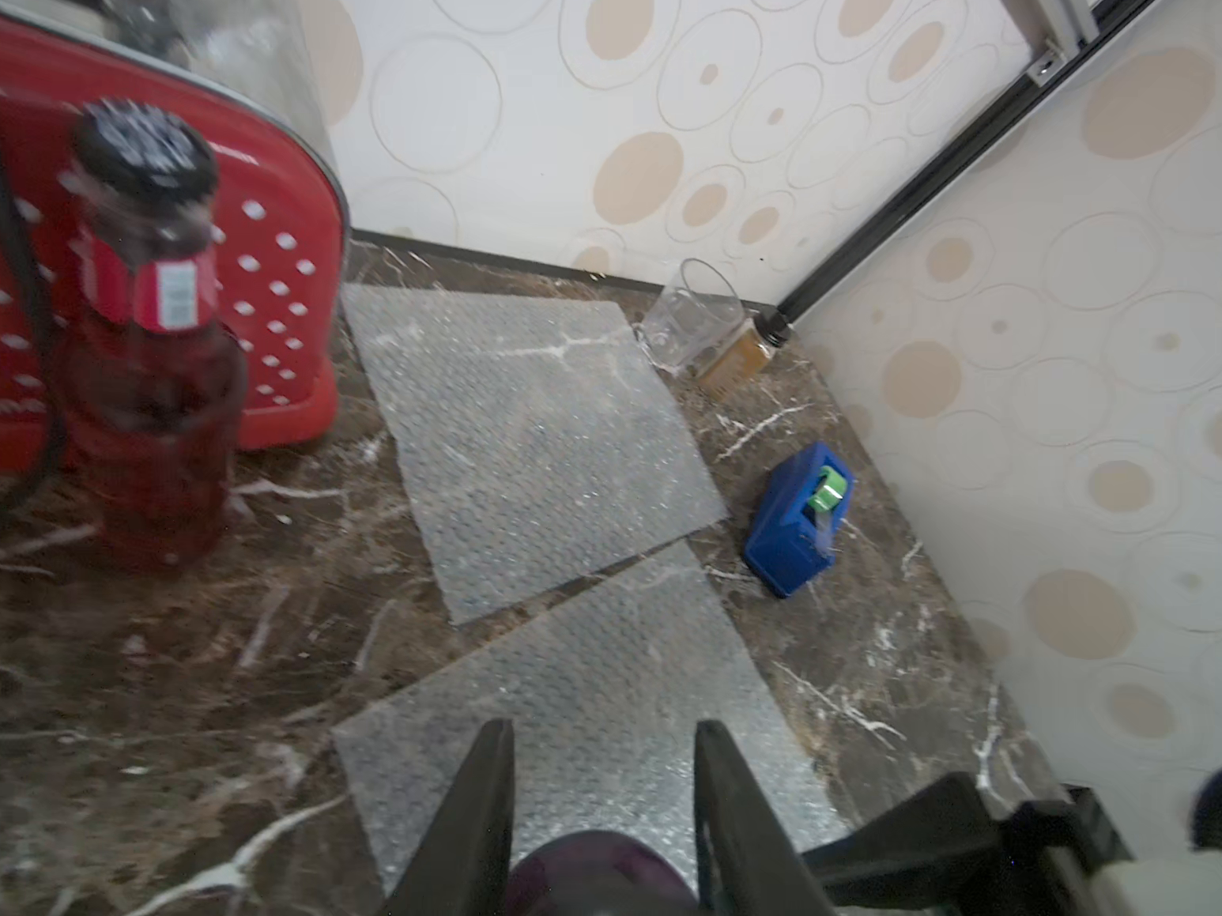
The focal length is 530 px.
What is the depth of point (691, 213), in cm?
63.7
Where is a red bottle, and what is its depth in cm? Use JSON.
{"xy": [152, 374], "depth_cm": 16.8}
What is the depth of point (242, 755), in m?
0.246
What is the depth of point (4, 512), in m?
0.231
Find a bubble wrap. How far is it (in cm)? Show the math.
Pixel: (547, 450)
Edge pixels: (493, 295), (591, 571)
Size in the image = sqrt((591 - 493)**2 + (571 - 295)**2) = 293 px
Physical size ~ 25.3 cm
Distance = focal length * physical size / size in the image = 530 * 25.3 / 293 = 45.8 cm
